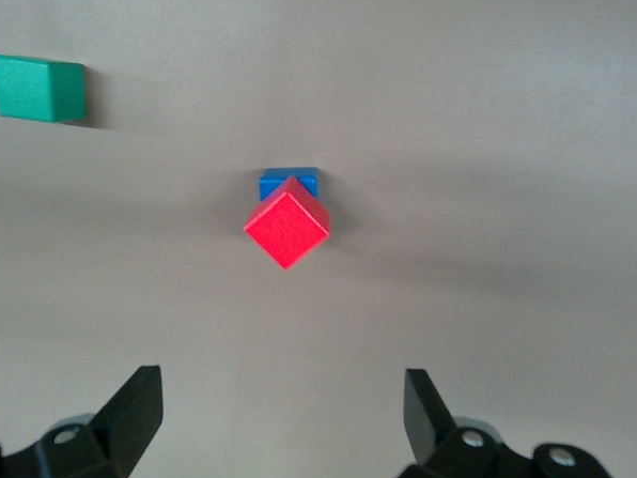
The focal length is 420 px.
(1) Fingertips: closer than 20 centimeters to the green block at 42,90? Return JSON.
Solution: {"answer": false}
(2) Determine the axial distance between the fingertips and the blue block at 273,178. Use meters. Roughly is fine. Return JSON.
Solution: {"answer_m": 0.22}
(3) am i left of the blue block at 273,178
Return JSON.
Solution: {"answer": false}
